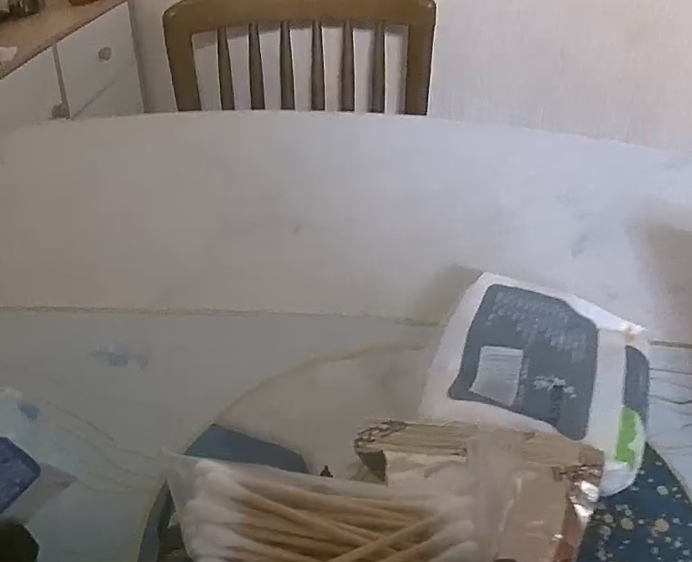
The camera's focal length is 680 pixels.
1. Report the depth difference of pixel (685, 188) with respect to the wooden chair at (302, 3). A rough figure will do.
-46 centimeters
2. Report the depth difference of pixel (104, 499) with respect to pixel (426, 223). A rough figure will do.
-19 centimeters
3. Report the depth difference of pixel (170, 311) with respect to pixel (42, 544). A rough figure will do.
13 centimeters
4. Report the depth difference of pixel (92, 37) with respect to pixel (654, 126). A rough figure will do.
-22 centimeters
